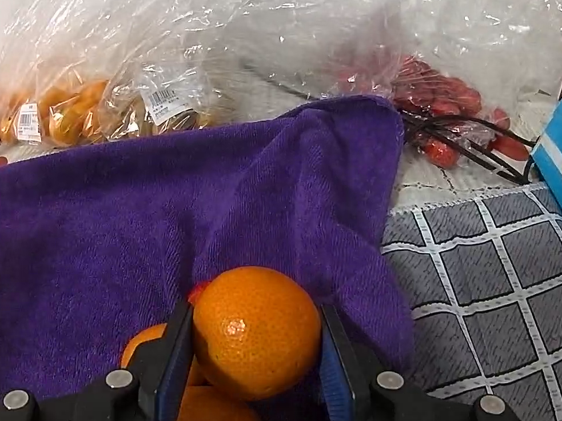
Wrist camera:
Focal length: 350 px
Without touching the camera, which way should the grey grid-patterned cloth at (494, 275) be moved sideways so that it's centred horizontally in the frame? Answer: left
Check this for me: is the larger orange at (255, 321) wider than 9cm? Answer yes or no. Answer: no
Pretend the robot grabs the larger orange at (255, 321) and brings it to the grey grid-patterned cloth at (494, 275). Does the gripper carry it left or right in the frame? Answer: right
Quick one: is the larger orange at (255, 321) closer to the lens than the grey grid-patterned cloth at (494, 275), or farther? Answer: closer
